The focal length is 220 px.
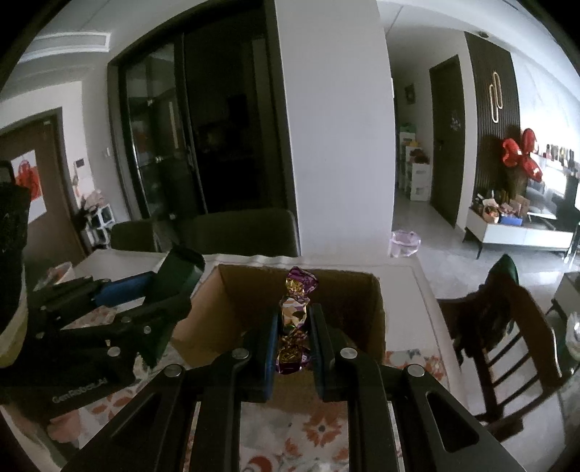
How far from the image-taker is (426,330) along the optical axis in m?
0.346

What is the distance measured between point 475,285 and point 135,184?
304.6 centimetres

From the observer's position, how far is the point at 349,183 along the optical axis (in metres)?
1.230

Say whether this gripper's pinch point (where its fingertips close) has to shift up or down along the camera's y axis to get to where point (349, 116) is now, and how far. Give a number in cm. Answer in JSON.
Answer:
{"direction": "up", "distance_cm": 76.1}

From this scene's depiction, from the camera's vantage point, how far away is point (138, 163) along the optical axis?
1498mm

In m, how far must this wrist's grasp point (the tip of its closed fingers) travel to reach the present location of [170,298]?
0.079

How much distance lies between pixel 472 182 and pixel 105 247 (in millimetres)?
3713

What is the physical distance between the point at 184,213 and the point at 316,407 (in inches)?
71.03

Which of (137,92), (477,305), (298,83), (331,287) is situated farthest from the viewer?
(137,92)

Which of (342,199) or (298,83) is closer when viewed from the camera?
(298,83)

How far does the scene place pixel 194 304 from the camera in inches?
10.50

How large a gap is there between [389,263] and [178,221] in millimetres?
1725

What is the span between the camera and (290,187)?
1.303m

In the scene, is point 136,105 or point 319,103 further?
point 136,105

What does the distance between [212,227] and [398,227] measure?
2222mm

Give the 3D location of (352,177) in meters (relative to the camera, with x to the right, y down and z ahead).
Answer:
(0.339, -0.416, 1.206)

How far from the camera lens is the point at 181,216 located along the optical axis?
5.582ft

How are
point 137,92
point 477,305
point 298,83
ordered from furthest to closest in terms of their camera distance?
1. point 137,92
2. point 298,83
3. point 477,305

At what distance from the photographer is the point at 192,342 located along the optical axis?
25.2 centimetres

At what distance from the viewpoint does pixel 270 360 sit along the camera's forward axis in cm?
7.5

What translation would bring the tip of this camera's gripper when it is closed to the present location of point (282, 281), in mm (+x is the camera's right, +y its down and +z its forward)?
(-17, 7, 181)

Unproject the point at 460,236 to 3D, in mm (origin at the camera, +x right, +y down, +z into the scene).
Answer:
(1897, -149, 2018)

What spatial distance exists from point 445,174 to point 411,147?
3.002 ft

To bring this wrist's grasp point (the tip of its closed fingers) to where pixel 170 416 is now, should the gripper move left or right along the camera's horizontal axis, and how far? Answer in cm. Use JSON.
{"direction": "left", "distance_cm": 3.7}

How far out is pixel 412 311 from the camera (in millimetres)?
394

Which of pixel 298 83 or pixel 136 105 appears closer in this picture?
pixel 298 83

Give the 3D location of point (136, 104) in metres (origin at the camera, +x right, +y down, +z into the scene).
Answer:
(-1.310, -1.215, 1.211)
